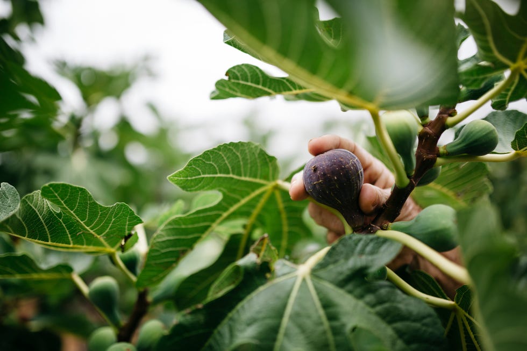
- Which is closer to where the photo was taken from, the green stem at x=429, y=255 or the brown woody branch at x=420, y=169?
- The green stem.
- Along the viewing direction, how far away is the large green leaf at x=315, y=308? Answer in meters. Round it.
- 0.33 meters.
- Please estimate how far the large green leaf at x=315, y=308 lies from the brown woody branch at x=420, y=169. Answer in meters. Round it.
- 0.13 meters.
